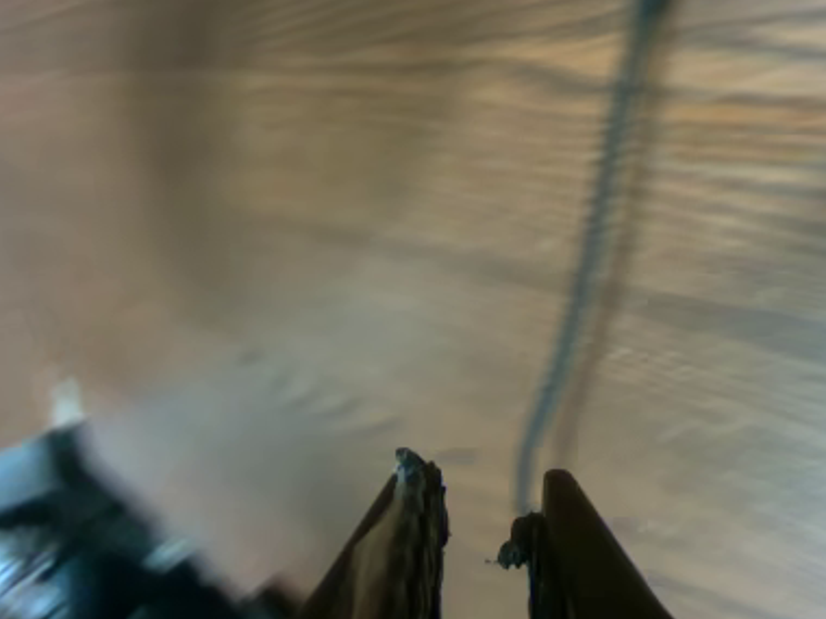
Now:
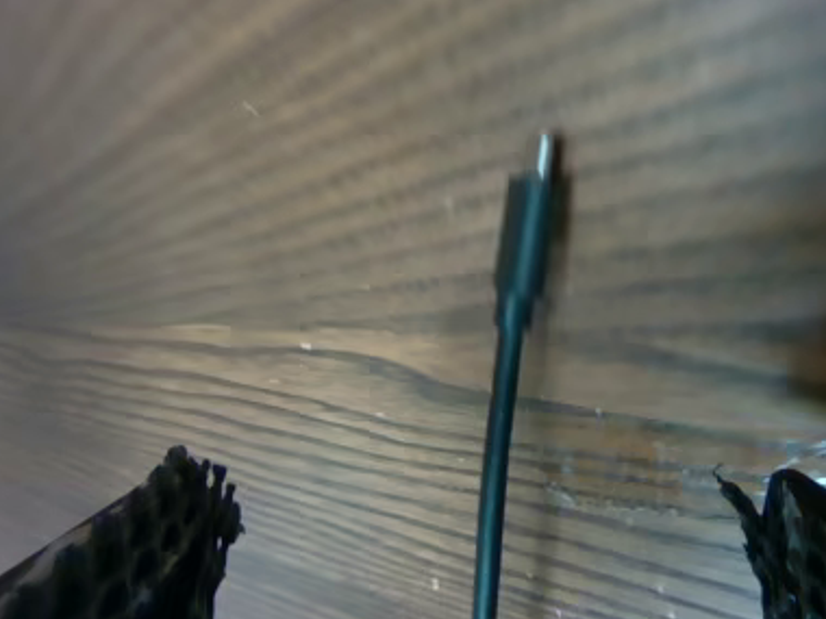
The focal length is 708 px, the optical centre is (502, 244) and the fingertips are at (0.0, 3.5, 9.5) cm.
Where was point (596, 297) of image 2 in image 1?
out of view
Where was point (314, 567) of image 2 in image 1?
[456, 240]
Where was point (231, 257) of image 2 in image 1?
out of view
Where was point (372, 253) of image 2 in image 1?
out of view
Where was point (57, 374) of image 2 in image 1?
[249, 102]
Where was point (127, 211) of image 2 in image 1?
out of view
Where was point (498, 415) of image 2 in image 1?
[618, 102]
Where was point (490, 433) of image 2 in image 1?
[611, 116]
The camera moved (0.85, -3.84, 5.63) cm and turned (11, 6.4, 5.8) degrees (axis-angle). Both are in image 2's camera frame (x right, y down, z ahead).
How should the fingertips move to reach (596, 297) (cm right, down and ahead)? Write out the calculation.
In image 1: out of view, so can't triangulate
Depth ~ 12.5 cm
Right of the camera = (x - centre x) * depth / focal length = (596 - 502) * 12.5 / 708 = 1.7 cm
Down from the camera = (y - centre y) * depth / focal length = (297 - 244) * 12.5 / 708 = 0.9 cm
From the fingertips = (right, down, depth) - fingertips = (1.7, 0.9, 12.5) - (0.0, 3.5, 9.5) = (1.7, -2.6, 3.0) cm
Would closing now pinch that exact spot? no
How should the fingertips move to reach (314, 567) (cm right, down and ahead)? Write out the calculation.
In image 1: (456, 240)
Lens distortion: small
Without the rotation = (456, 240) rotated by (-11, -6.4, -5.8) degrees = (381, 387)
Parallax in y = 387 - 567 = -180 px
Pixels from centre = 387 - 244 = 143 px
Depth = (focal length * move down - pixels from centre * move ahead) / parallax = (708 * (-3.84) - 143 * 5.63) / (-180) = (-2718.72 - 805.09) / (-180) = -3523.81 / (-180) = 19.6 cm
Right of the camera = (x - centre x) * depth / focal length = (314 - 502) * 19.6 / 708 = -5.2 cm
Down from the camera = (y - centre y) * depth / focal length = (567 - 244) * 19.6 / 708 = 8.9 cm
From the fingertips = (right, down, depth) - fingertips = (-5.2, 8.9, 19.6) - (0.0, 3.5, 9.5) = (-5.2, 5.4, 10.1) cm
Would closing now pinch that exact spot? no
